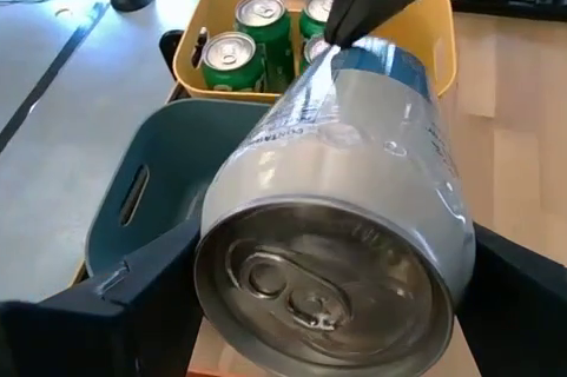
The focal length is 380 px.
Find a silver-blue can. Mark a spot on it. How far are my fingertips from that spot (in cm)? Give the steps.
Where the fingertips would meet: at (313, 235), depth ~ 11.0 cm
Silver-blue can: at (351, 177), depth ~ 7.1 cm
Ahead = object depth - fingertip depth = 7.1 - 11.0 = -3.9 cm
Right of the fingertips ~ 0.3 cm
Down from the fingertips ~ -1.7 cm
Distance = sqrt(ahead**2 + right**2 + down**2) = sqrt((-3.9)**2 + 0.3**2 + (-1.7)**2) = 4.3 cm
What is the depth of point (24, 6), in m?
2.305
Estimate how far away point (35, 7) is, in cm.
228.4
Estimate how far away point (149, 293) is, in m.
0.068
